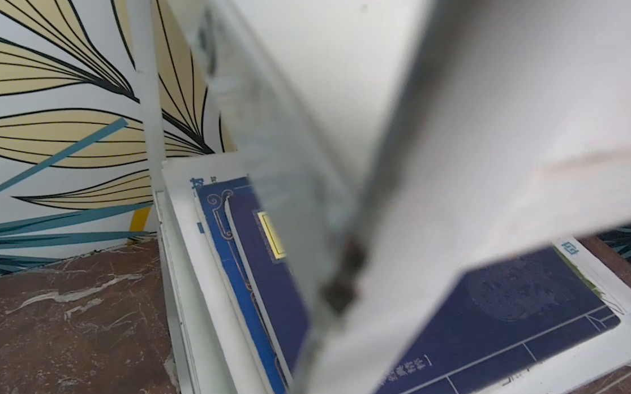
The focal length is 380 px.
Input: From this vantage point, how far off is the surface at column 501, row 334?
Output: 0.19 metres
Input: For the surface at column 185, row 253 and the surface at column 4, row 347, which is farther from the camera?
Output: The surface at column 4, row 347
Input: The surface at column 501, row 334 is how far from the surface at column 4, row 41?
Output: 0.38 metres
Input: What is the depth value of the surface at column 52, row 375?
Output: 0.31 metres
